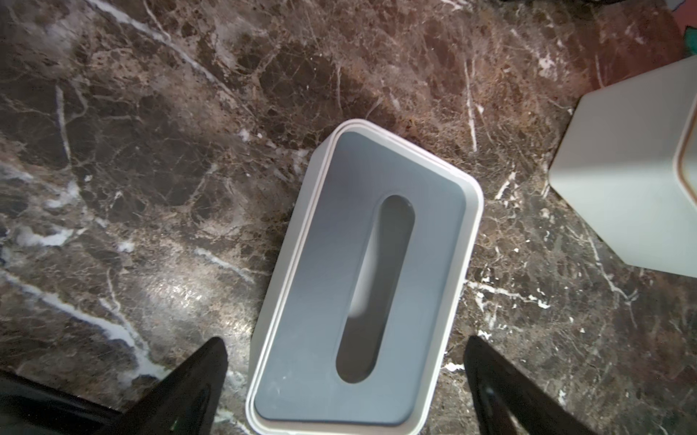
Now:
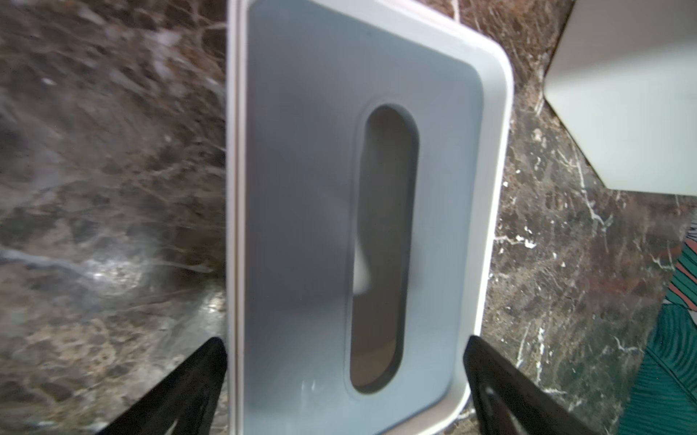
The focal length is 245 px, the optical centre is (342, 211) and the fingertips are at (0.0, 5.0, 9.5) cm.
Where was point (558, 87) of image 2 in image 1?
[561, 179]
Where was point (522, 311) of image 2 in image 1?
[539, 367]
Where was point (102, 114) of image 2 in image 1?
[267, 191]
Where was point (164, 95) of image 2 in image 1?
[295, 181]
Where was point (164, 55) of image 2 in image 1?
[299, 161]
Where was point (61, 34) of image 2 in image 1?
[257, 153]
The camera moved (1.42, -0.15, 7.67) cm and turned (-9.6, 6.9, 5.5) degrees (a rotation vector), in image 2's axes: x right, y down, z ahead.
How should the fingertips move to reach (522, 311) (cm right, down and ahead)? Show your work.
Match in image 1: (539, 367)
Lens distortion: small
Without the rotation = (539, 367) rotated by (9.6, -6.9, -5.5) degrees = (492, 290)
Shift in x = 492 − 522 = -30 px
Pixels from centre = 492 − 342 = 150 px
Depth = (focal length × move right − pixels from centre × move ahead) ÷ shift = (245 × 1.42 − 150 × 7.67) ÷ (-30) = (347.9 − 1150.5) ÷ (-30) = -802.6 ÷ (-30) = 26.8 cm
Right of the camera ≈ 19.9 cm
Down from the camera ≈ 10.3 cm
From the fingertips = (right, down, depth) − fingertips = (19.9, 10.3, 26.8) − (0.0, 5.0, 9.5) = (19.9, 5.3, 17.3) cm
Between the fingers? no
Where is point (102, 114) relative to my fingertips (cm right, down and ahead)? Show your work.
Match in image 1: (267, 191)
Lens distortion: small
Without the rotation = (267, 191) rotated by (9.6, -6.9, -5.5) degrees = (227, 156)
Shift in x = 227 − 102 = 125 px
Pixels from centre = 227 − 342 = -115 px
Depth = (focal length × move right − pixels from centre × move ahead) ÷ shift = (245 × 1.42 − (-115) × 7.67) ÷ 125 = (347.9 − (-882.05)) ÷ 125 = 1229.95 ÷ 125 = 9.8 cm
Right of the camera ≈ -9.7 cm
Down from the camera ≈ -3.7 cm
From the fingertips = (right, down, depth) − fingertips = (-9.7, -3.7, 9.8) − (0.0, 5.0, 9.5) = (-9.7, -8.7, 0.3) cm
Between the fingers? no
